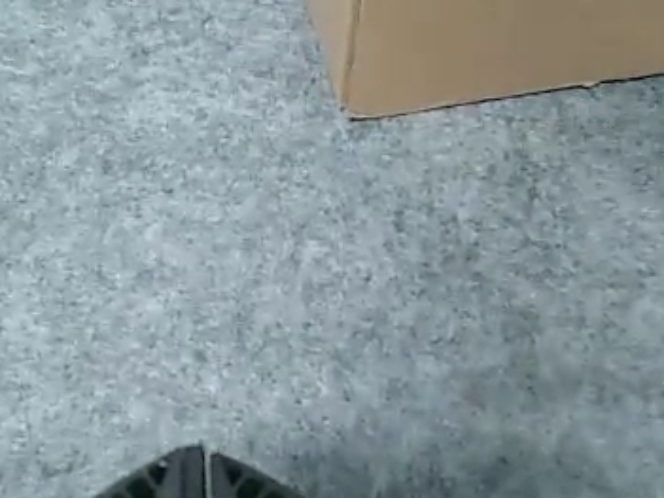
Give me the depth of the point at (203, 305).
The depth is 7.7 inches.
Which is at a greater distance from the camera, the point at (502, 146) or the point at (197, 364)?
The point at (502, 146).
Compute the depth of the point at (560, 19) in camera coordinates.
Looks like 8.5 inches.
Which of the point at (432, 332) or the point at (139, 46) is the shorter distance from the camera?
the point at (432, 332)
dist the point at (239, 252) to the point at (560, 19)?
Best guess: 3.7 inches.
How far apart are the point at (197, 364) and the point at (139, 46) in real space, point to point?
My estimate is 3.8 inches.
